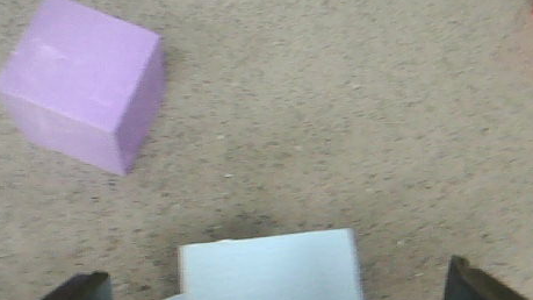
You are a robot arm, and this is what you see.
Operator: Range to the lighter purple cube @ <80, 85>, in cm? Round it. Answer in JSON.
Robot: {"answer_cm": 27}
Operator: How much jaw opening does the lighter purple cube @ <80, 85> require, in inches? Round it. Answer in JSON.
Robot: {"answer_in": 3}
